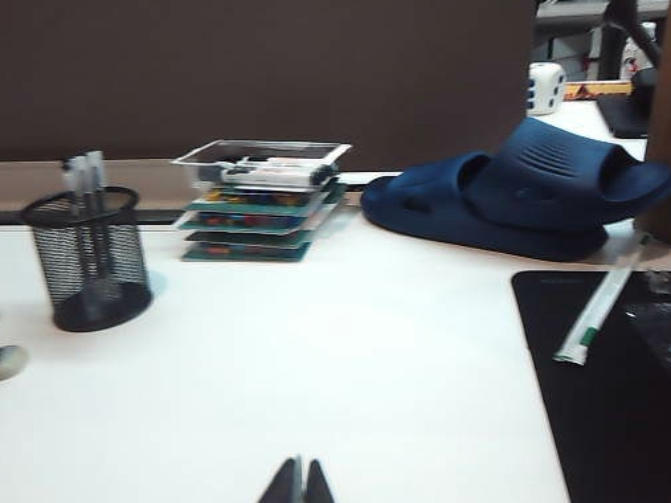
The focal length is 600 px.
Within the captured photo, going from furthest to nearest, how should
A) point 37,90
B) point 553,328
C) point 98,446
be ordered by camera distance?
point 37,90 → point 553,328 → point 98,446

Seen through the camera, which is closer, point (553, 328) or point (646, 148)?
point (553, 328)

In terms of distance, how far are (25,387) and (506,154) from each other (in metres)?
0.444

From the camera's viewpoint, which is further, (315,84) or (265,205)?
(315,84)

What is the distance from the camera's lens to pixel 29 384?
44.7cm

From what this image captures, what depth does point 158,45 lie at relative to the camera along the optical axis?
766 millimetres

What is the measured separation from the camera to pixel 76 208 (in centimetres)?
52.6

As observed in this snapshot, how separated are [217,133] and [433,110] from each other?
28.6 cm

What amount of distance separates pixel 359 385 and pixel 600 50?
418.5 cm

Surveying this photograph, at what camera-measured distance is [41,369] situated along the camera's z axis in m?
0.463

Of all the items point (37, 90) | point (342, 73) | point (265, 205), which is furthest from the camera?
point (37, 90)

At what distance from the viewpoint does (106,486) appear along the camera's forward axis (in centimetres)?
34.9

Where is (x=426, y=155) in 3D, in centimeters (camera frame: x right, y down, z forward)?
(11.9, -12.5, 77.7)

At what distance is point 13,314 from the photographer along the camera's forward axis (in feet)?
1.803

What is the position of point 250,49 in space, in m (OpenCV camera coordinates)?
(-0.105, -0.252, 0.751)

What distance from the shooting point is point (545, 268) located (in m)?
0.558

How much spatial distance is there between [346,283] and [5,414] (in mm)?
281

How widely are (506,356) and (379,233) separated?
258 millimetres

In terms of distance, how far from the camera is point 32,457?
0.377 meters

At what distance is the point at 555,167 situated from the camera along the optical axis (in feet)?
1.796

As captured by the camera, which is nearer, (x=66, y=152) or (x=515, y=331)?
(x=515, y=331)

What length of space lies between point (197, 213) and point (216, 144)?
11.2 centimetres

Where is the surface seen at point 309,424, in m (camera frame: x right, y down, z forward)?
(-0.017, 0.109, 0.384)
